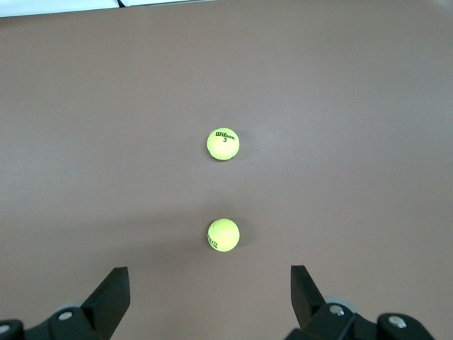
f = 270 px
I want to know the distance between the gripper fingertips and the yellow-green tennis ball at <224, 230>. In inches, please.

15.5

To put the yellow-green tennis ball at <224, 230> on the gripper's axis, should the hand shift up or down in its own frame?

down

